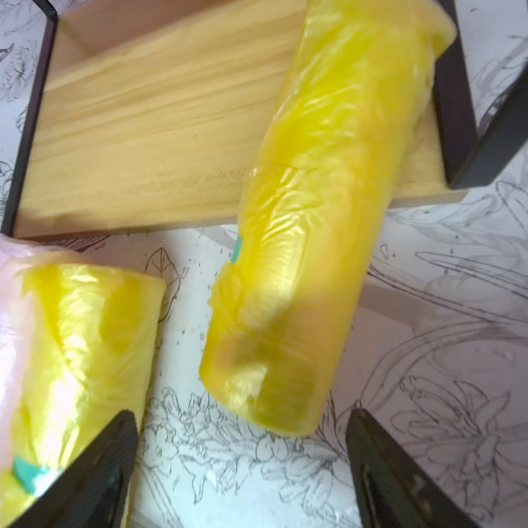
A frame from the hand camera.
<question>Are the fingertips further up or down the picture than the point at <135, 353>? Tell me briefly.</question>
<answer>The fingertips are further down in the picture.</answer>
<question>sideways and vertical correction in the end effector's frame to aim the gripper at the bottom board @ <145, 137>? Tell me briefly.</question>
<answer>Shift 6 cm left and 7 cm up.</answer>
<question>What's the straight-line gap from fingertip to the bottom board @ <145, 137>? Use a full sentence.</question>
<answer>From the end effector fingertips to the bottom board @ <145, 137> it is 17 cm.</answer>
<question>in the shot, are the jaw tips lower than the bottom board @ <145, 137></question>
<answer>Yes.</answer>
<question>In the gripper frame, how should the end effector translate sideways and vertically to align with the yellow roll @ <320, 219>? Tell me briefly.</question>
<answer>Go 3 cm right and 6 cm up.</answer>
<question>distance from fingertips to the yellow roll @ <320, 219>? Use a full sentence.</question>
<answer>The gap from the gripper tips to the yellow roll @ <320, 219> is around 7 cm.</answer>
